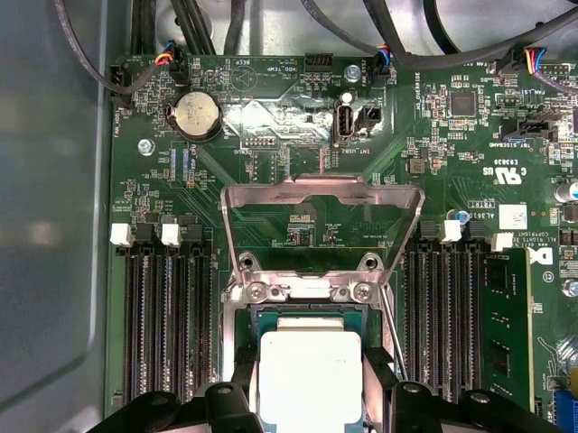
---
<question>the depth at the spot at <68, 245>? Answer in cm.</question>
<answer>13.6 centimetres.</answer>
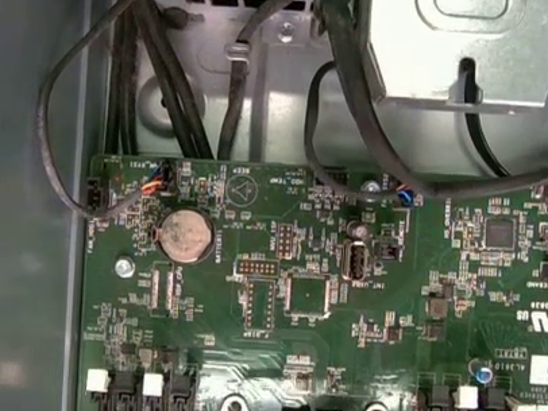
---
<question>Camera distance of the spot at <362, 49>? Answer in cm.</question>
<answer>13.4 centimetres.</answer>
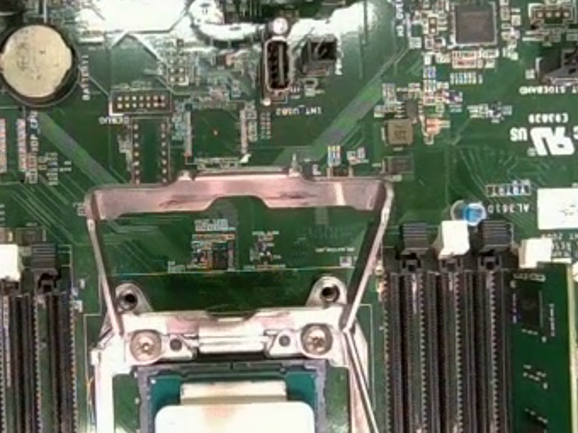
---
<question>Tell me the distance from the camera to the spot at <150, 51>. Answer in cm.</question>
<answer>18.6 centimetres.</answer>
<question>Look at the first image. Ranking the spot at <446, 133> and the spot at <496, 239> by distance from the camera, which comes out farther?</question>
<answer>The spot at <446, 133>.</answer>
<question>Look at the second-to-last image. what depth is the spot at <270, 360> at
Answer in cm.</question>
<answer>20.8 centimetres.</answer>
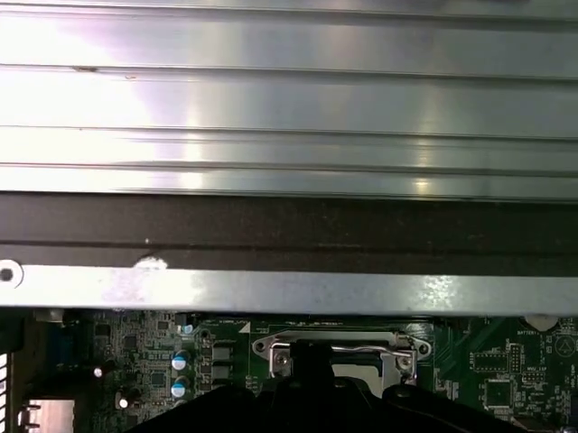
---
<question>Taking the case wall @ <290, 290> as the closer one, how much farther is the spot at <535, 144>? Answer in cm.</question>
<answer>16.2 centimetres.</answer>
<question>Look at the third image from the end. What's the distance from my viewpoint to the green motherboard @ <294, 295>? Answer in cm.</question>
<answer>20.9 centimetres.</answer>
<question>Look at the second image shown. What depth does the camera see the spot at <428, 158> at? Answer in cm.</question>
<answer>22.2 centimetres.</answer>
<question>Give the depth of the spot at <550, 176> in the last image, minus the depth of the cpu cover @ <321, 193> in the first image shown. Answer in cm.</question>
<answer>5.9 centimetres.</answer>
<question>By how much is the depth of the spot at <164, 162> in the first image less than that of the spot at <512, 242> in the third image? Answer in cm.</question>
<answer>3.1 centimetres.</answer>
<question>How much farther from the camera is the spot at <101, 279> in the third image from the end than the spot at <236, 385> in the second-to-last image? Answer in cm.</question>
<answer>3.0 centimetres.</answer>
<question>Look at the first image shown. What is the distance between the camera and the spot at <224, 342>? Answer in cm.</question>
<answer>15.7 centimetres.</answer>
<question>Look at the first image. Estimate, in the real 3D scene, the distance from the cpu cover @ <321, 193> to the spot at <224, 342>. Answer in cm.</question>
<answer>7.8 centimetres.</answer>
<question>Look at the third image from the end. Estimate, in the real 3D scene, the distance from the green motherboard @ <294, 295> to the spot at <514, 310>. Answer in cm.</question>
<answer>8.7 centimetres.</answer>
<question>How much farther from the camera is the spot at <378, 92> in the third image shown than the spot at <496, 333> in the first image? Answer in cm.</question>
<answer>4.9 centimetres.</answer>
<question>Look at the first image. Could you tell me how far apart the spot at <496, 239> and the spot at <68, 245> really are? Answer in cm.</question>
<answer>16.9 centimetres.</answer>
